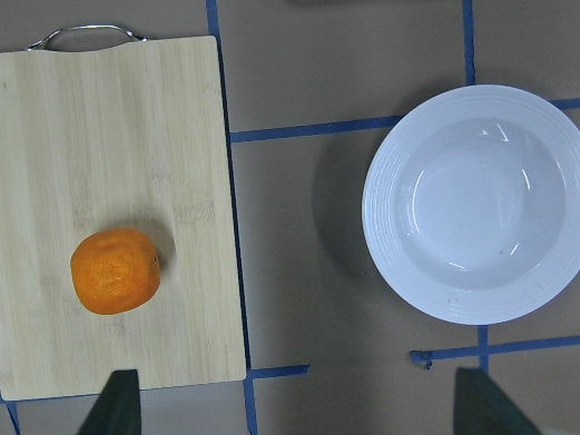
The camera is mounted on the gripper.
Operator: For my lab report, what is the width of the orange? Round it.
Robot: 3 inches
